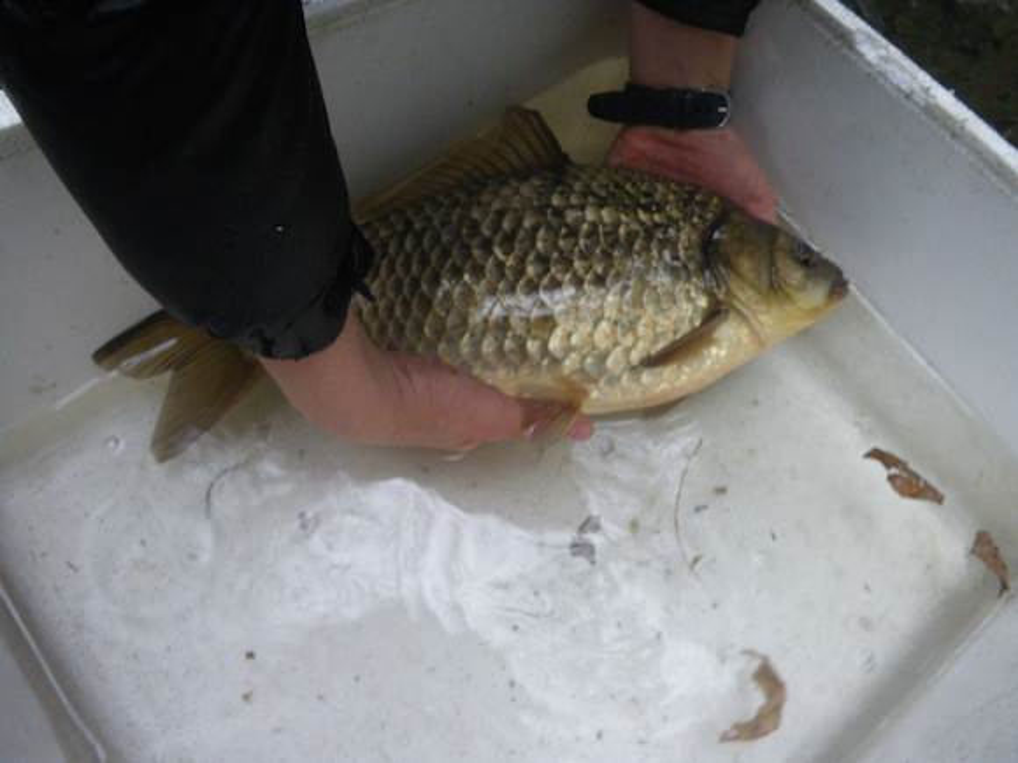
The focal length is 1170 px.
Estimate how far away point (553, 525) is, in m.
0.597
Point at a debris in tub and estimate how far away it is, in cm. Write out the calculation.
Position in the image: (680, 502)
Edges: (687, 567), (701, 437)
Span in pixels = √((701 − 687)² + (567 − 437)²) = 131 px
Real span ≈ 6.8 cm
Distance = focal length × real span / span in pixels = 1170 × 6.8 / 131 = 60.7 cm
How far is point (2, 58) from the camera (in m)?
0.350
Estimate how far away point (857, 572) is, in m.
0.595
